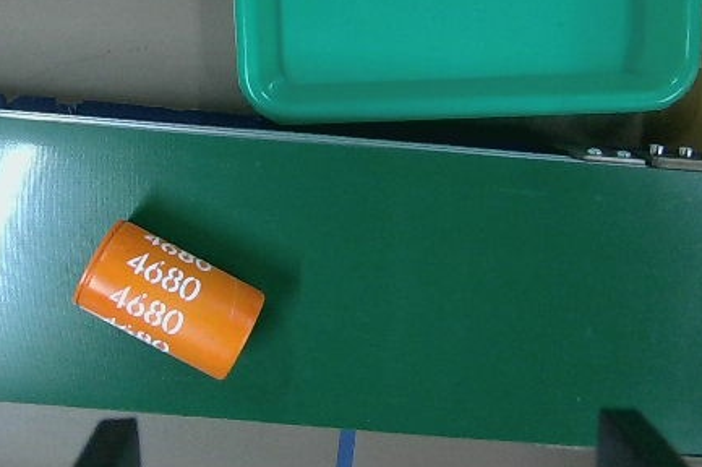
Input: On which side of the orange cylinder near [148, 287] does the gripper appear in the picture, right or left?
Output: right
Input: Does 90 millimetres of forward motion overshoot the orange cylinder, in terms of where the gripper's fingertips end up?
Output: no
